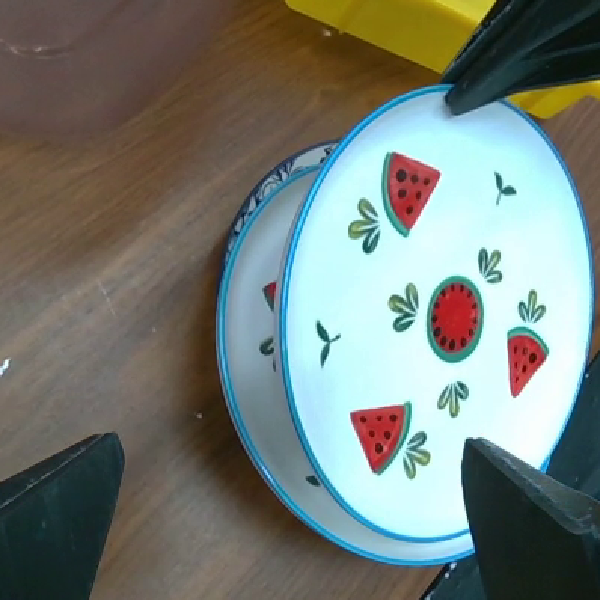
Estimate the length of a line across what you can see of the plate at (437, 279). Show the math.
Real size ≈ 19.7 cm
Opposite edges: (426, 540), (445, 87)
Size in the image = sqrt((445 - 426)^2 + (540 - 87)^2) = 453 px
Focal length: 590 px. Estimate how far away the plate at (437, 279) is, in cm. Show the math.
Distance = focal length * real size / size in the image = 590 * 19.7 / 453 = 25.7 cm
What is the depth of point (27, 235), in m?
0.27
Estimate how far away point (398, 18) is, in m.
0.35
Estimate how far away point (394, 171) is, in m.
0.25
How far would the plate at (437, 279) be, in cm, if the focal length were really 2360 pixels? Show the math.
Distance = focal length * real size / size in the image = 2360 * 19.7 / 453 = 102.6 cm
